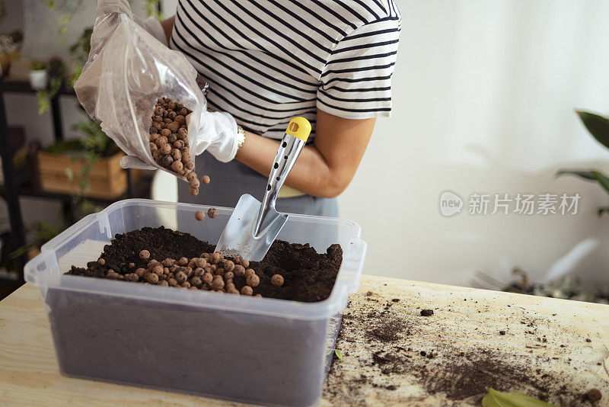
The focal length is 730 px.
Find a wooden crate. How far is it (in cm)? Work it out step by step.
Location: (97, 177)
Endpoints: (39, 170), (126, 181)
Apparent span = √((126 − 39)² + (181 − 170)²) = 88 px
True span ≈ 24.5 cm
Depth = focal length × true span / apparent span = 730 × 24.5 / 88 = 203.2 cm
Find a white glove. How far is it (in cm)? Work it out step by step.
Location: (217, 135)
Endpoints: (206, 111), (227, 161)
Apparent span = √((227 − 206)² + (161 − 111)²) = 54 px
True span ≈ 9.0 cm
Depth = focal length × true span / apparent span = 730 × 9.0 / 54 = 121.7 cm
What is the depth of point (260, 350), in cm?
92.4
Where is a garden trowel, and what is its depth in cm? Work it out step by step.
Location: (264, 215)
Endpoints: (234, 256), (305, 119)
Apparent span = √((305 − 234)² + (256 − 119)²) = 154 px
True span ≈ 23.9 cm
Depth = focal length × true span / apparent span = 730 × 23.9 / 154 = 113.3 cm
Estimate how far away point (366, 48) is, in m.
1.17
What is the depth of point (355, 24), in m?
1.16
